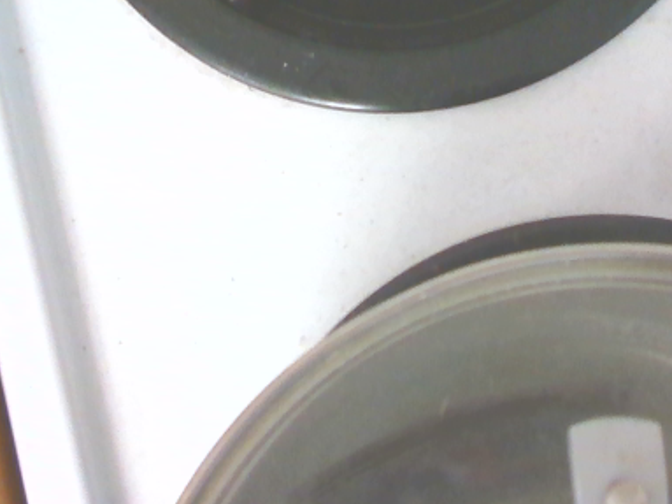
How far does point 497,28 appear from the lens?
10.35 inches

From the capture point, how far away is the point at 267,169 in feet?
0.887

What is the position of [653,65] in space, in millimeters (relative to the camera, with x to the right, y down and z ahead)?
(79, -46, 264)

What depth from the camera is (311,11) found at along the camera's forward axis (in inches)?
10.52

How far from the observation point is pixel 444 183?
0.267m

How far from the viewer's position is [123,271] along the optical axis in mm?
271

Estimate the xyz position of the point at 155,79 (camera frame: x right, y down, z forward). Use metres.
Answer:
(-0.045, -0.043, 0.274)

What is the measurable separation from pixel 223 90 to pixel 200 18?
0.018 m

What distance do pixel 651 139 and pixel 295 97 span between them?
0.293 ft

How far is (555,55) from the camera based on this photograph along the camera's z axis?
263 mm

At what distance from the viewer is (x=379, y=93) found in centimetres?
26.6

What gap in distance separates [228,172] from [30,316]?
0.061m

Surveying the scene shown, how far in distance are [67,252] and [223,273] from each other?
39 mm

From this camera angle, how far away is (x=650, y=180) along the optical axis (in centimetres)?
26.2

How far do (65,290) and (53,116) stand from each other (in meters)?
0.044

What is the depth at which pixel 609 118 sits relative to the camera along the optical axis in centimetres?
26.4

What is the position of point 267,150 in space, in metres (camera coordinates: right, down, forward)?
(-0.017, -0.025, 0.271)
